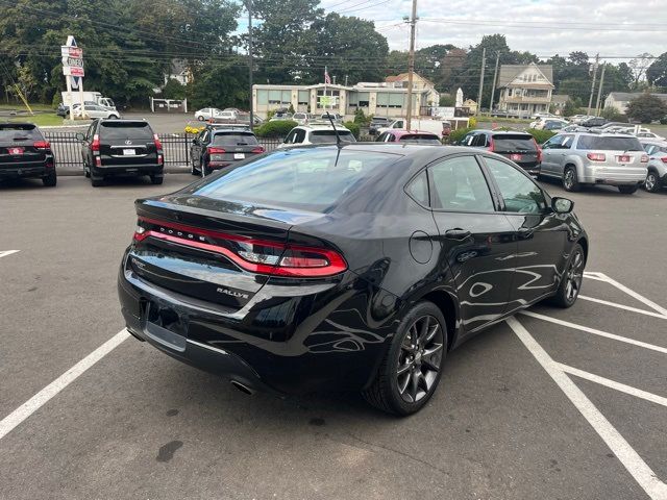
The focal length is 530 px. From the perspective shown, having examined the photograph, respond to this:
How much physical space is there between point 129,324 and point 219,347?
90cm

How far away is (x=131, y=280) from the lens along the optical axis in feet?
10.9

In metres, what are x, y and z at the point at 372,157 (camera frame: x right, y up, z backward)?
(0.27, 0.64, -3.68)

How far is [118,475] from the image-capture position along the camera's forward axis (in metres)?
2.68

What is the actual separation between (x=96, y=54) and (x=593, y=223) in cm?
6593

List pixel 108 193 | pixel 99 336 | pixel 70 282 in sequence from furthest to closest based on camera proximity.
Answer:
pixel 108 193
pixel 70 282
pixel 99 336

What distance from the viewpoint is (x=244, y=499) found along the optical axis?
2.53 m

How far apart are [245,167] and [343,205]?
1.27 m

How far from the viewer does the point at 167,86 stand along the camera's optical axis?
7425 centimetres

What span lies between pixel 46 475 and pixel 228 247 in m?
1.46

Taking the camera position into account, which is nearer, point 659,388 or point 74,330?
point 659,388

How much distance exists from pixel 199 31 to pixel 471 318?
84.0m

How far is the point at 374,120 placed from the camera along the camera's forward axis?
164 feet

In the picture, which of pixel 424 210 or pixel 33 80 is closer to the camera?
pixel 424 210

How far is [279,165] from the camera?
3932mm

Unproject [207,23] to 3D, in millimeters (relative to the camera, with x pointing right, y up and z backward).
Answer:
(-18493, 33379, -78125)

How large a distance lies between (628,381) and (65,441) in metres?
3.77

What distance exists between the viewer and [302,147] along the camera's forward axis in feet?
14.0

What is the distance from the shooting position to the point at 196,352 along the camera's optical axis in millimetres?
2898

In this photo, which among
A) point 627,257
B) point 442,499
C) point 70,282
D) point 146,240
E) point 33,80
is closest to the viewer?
point 442,499

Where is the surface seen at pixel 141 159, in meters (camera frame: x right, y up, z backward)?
(-4.88, 2.29, -13.46)

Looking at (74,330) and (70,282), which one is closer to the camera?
(74,330)

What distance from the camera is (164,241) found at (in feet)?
10.3
